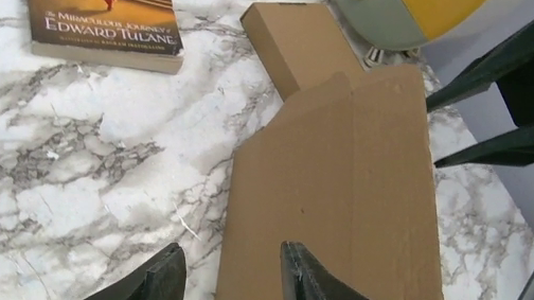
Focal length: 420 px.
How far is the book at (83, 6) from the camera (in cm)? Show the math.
Physical span ≈ 12.8 cm
Edges: (29, 6), (172, 6)
Apparent span = 172 - 29 = 143 px
Depth = focal length · physical span / apparent span = 420 · 12.8 / 143 = 37.6 cm
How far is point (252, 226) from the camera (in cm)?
33.1
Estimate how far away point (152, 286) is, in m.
0.099
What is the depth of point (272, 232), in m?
0.306
